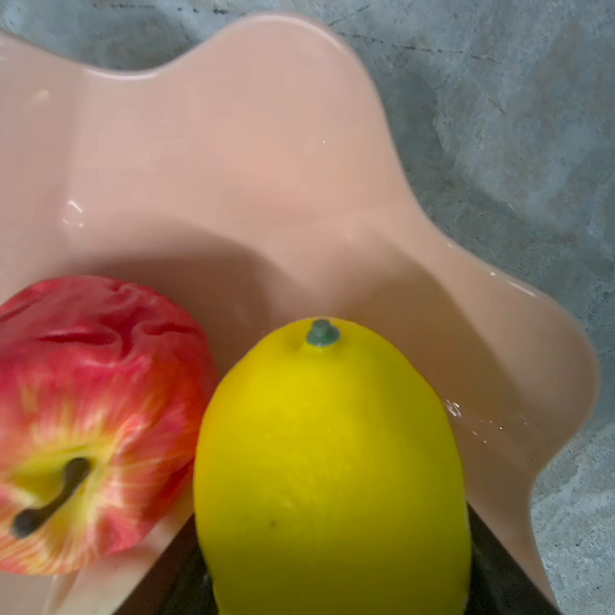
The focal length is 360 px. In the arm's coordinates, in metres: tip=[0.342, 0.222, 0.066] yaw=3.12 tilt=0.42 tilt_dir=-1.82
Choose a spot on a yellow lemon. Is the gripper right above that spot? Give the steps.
Yellow lemon: pixel (333, 518)
Going straight down, the gripper lands at: (313, 426)
Gap right in the image ~ -0.002 m
Gap up in the image ~ 0.020 m, after correcting for the viewing angle (in raw pixels, the point is below the landing spot)
Image right, in the arm's axes = (cos(yaw), sin(yaw)) = (cos(3.12), sin(3.12)) = (-1.000, 0.022)
Image up, in the arm's axes = (-sin(yaw), cos(yaw)) = (-0.022, -1.000)
Move = gap right * image right + gap up * image up = -0.002 * (-1.000, 0.022) + 0.020 * (-0.022, -1.000) = (0.002, -0.020) m
New position = tip + move = (0.342, 0.222) + (0.002, -0.020) = (0.344, 0.202) m
Distance to move = sqrt(0.002**2 + (-0.020)**2) = 0.02010 m
Lined up (within 0.02 m)? 0.02010 >= 0.02, so no
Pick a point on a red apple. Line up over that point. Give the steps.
Red apple: pixel (45, 465)
Going straight down, the gripper lands at: (313, 426)
Gap right in the image ~ -0.062 m
Gap up in the image ~ 0.021 m, after correcting for the viewing angle (in raw pixels, the point is below the landing spot)
Image right, in the arm's axes = (cos(yaw), sin(yaw)) = (cos(3.12), sin(3.12)) = (-1.000, 0.022)
Image up, in the arm's axes = (-sin(yaw), cos(yaw)) = (-0.022, -1.000)
Move = gap right * image right + gap up * image up = -0.062 * (-1.000, 0.022) + 0.021 * (-0.022, -1.000) = (0.062, -0.022) m
New position = tip + move = (0.342, 0.222) + (0.062, -0.022) = (0.404, 0.200) m
Distance to move = sqrt(0.062**2 + (-0.022)**2) = 0.066 m
Already lined up (within 0.02 m)? 0.066 >= 0.02, so no
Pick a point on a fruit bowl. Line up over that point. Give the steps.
Fruit bowl: pixel (210, 178)
Going straight down, the gripper lands at: (313, 426)
Gap right in the image ~ -0.033 m
Gap up in the image ~ 0.087 m
Image right, in the arm's axes = (cos(yaw), sin(yaw)) = (cos(3.12), sin(3.12)) = (-1.000, 0.022)
Image up, in the arm's axes = (-sin(yaw), cos(yaw)) = (-0.022, -1.000)
Move = gap right * image right + gap up * image up = -0.033 * (-1.000, 0.022) + 0.087 * (-0.022, -1.000) = (0.031, -0.088) m
New position = tip + move = (0.342, 0.222) + (0.031, -0.088) = (0.373, 0.134) m
Distance to move = sqrt(0.031**2 + (-0.088)**2) = 0.093 m
Already lined up (within 0.02 m)? 0.093 >= 0.02, so no
